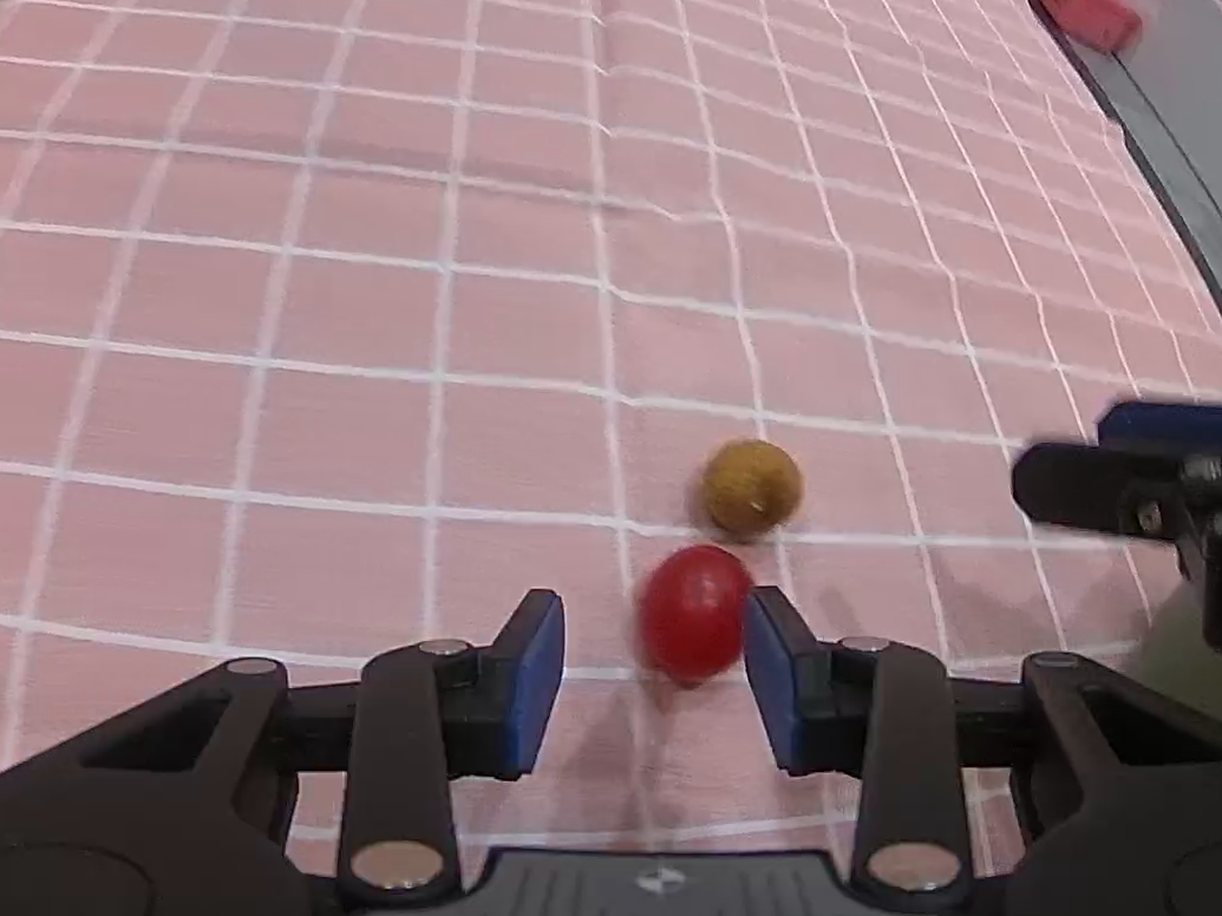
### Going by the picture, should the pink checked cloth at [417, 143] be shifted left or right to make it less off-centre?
right

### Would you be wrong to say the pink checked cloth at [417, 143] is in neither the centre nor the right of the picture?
no

